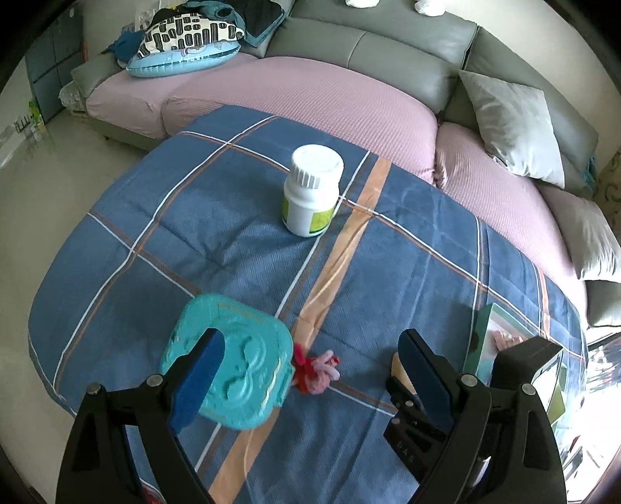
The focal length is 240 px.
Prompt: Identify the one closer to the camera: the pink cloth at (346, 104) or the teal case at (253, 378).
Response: The teal case

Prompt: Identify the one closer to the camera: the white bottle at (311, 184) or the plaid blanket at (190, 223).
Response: The white bottle

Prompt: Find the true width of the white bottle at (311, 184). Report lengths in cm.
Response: 5.5cm

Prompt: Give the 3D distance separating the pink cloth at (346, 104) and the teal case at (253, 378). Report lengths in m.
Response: 0.580m

